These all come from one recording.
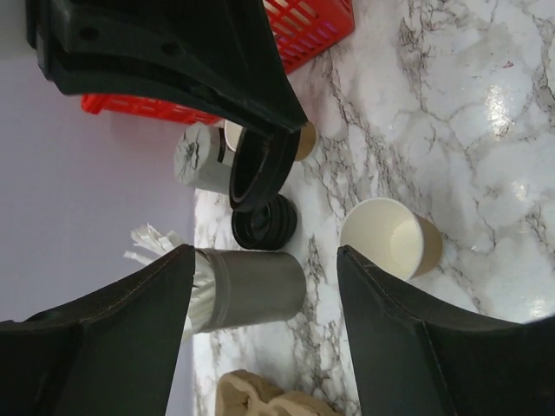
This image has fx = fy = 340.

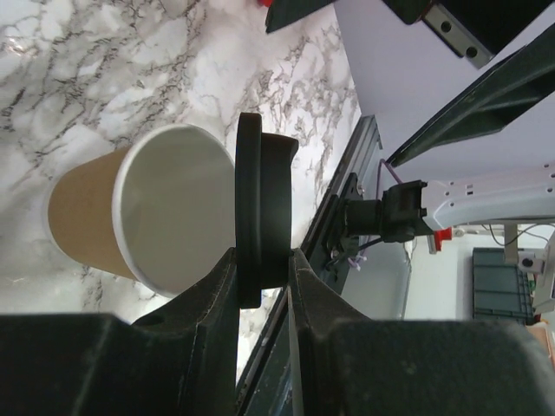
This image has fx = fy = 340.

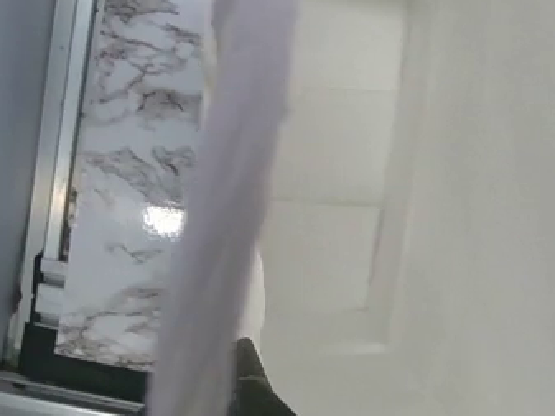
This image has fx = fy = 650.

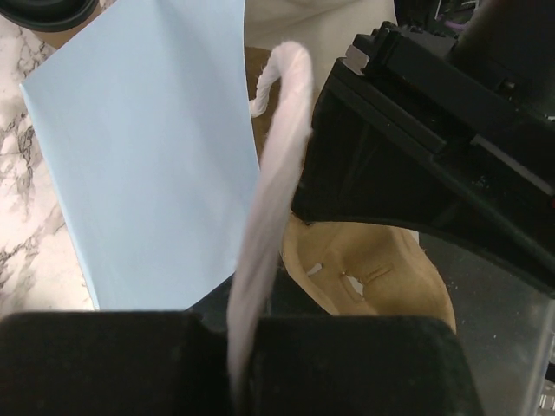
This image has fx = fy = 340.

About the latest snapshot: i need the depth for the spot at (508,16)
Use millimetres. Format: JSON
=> {"estimate_mm": 92}
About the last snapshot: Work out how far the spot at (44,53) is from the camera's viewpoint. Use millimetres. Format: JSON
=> {"estimate_mm": 347}
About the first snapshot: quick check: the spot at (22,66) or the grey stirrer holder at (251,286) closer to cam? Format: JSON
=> {"estimate": "grey stirrer holder at (251,286)"}
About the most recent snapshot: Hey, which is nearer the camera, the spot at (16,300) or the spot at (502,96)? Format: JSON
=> {"estimate": "spot at (502,96)"}
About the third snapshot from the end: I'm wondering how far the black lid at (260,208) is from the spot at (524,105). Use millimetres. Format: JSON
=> {"estimate_mm": 146}
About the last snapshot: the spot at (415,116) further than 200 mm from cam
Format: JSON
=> {"estimate": false}
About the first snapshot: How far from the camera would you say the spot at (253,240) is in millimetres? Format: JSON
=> {"estimate_mm": 508}
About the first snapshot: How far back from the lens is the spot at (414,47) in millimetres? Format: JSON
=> {"estimate_mm": 417}
